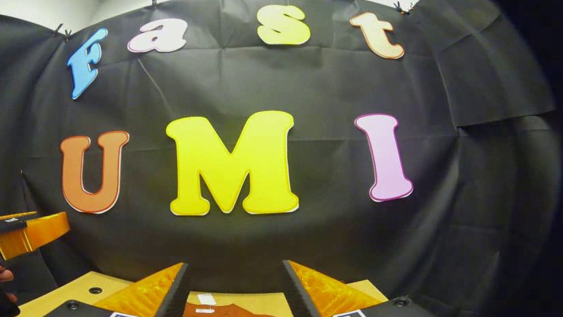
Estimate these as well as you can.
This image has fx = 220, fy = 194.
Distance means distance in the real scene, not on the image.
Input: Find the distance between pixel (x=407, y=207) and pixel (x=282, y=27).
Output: About 33.0 inches.
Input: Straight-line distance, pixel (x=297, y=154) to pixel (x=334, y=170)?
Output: About 4.6 inches.
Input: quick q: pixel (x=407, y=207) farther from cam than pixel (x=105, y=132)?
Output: Yes.
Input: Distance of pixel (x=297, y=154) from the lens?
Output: About 23.6 inches.
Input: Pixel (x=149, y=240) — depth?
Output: About 20.4 inches.
